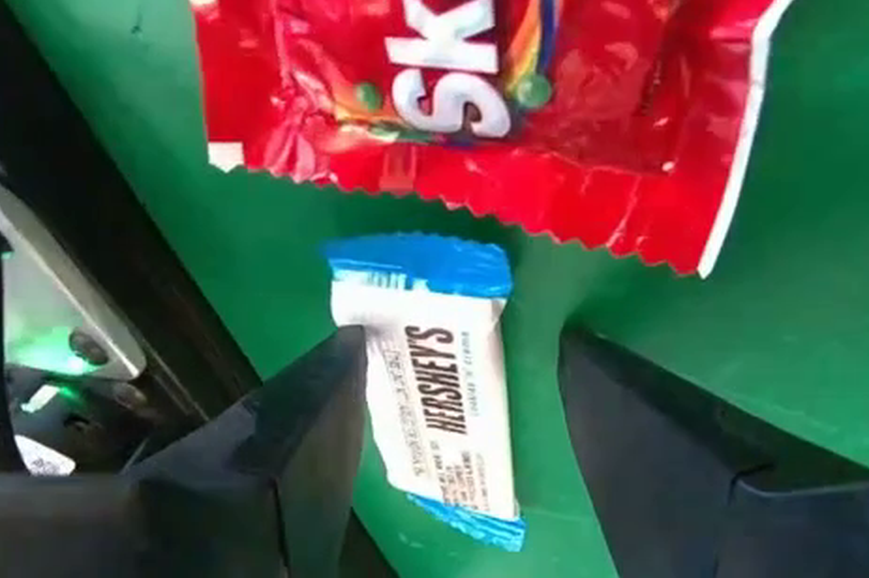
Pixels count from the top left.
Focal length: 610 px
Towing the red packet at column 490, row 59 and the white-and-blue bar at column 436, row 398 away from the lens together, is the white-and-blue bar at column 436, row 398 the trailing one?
No.
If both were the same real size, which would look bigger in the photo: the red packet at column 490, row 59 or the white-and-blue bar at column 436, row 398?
The red packet.
